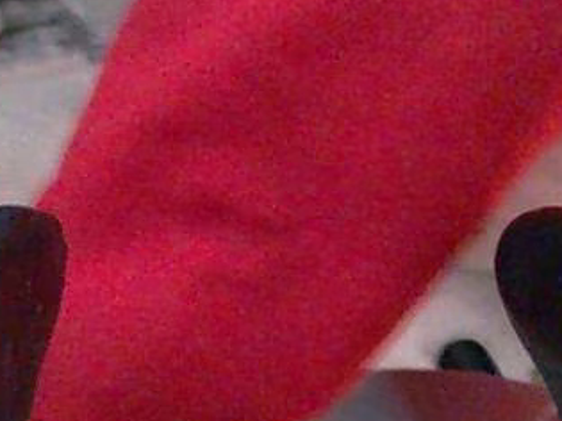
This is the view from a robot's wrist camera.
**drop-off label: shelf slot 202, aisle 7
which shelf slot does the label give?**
the label gives shelf slot 202.

**If I'm looking through this camera, how far away is the surface at (525, 295)?**
0.098 meters

**Could you estimate how far the surface at (545, 257) is from the camera?**
0.092 meters

**What's the camera's distance to the point near (373, 84)?**
0.102 meters

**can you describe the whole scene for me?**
a big red, soft-looking surface runs diagonally across most of the view, with dark gripper fingers at the left and right edges. behind it is a pale, whitish background. near the bottom right there's a small dark rounded thing and part of something reddish and grey.

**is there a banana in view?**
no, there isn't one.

**camera to the surface at (15, 16) longer than camera to the surface at (50, 257)? Return a boolean.**
True

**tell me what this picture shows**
it's a blurry close-up of something large and red between two dark gripper fingers, with a pale background behind it.

